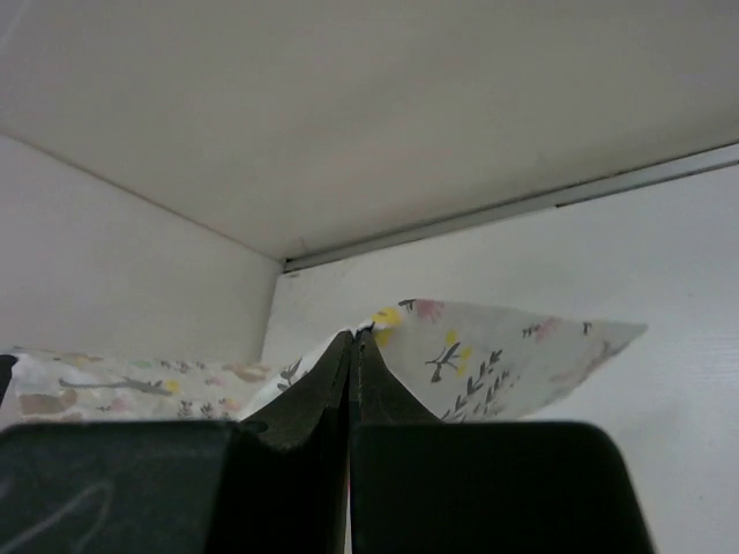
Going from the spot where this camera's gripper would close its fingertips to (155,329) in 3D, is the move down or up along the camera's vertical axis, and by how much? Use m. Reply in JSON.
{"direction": "down", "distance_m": 0.068}

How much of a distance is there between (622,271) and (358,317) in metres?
0.41

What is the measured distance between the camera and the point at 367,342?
0.427 ft

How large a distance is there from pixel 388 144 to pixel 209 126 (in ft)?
0.80

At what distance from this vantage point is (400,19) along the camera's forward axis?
1.423ft

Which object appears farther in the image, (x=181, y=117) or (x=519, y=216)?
(x=519, y=216)

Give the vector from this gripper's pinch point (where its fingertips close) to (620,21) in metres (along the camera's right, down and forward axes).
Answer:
(0.230, -0.254, 0.259)

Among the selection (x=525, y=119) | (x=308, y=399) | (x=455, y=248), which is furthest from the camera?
(x=455, y=248)

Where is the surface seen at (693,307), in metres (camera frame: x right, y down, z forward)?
(0.335, 0.028, 0.470)

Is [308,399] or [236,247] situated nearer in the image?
[308,399]

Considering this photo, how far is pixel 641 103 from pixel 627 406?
0.33 meters

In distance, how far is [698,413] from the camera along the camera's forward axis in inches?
17.12

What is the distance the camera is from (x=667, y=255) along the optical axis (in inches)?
19.85

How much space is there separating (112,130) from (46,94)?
0.275ft

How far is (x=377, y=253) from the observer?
0.82 m

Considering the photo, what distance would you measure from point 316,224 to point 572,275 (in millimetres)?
441

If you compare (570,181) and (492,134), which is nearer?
(492,134)

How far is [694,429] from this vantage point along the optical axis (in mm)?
433

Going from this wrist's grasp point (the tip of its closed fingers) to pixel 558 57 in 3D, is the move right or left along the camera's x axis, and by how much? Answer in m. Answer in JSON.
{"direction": "right", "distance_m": 0.190}

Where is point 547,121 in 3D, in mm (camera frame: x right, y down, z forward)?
(204, -184, 526)

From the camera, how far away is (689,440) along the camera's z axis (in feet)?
1.42

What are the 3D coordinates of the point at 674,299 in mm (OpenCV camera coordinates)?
(325, 20, 484)

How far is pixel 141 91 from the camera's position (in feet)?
1.86

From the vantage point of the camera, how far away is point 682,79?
1.482ft

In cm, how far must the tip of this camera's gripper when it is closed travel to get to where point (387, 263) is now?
64.1

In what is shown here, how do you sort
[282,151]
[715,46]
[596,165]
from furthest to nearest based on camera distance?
[282,151]
[596,165]
[715,46]

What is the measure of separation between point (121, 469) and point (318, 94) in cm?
55.6
